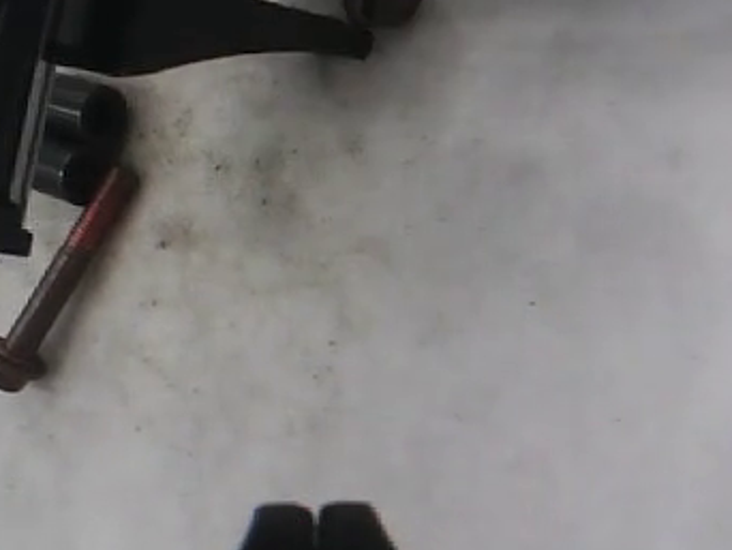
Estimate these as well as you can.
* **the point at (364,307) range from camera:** 256 mm.
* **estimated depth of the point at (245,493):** 268 mm.
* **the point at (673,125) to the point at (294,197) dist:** 97 mm.
